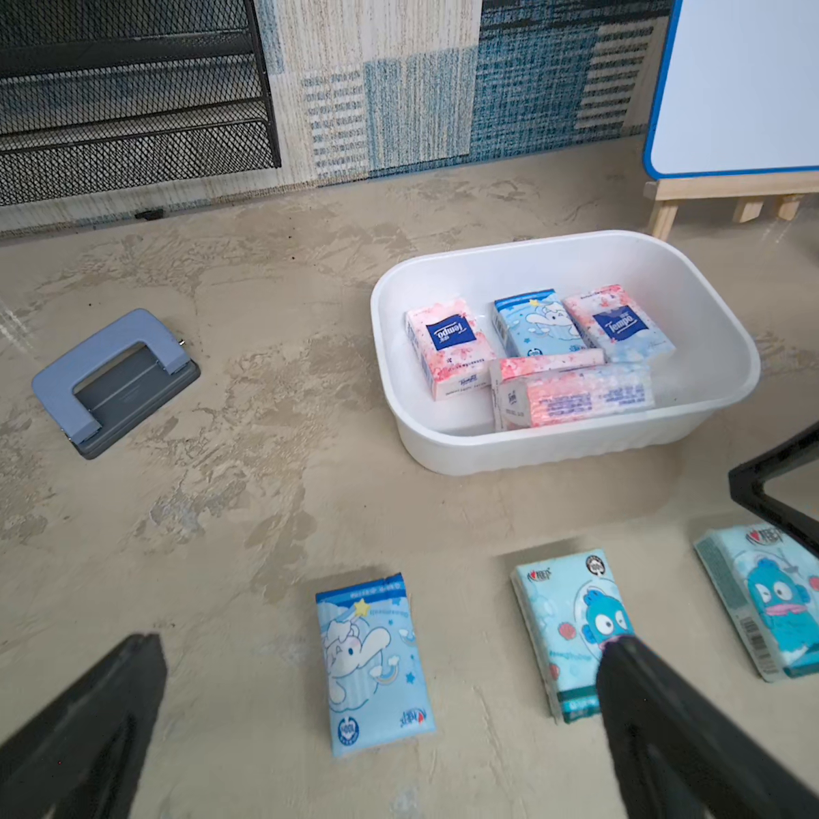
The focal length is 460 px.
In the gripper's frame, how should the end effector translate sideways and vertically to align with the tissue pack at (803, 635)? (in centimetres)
21.3 right; 11.8 down
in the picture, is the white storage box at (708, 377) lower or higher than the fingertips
higher
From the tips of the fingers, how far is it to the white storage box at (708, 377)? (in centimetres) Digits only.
33.3
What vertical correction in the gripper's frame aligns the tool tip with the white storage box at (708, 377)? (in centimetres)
4.8 down
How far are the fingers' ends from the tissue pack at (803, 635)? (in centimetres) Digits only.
26.1
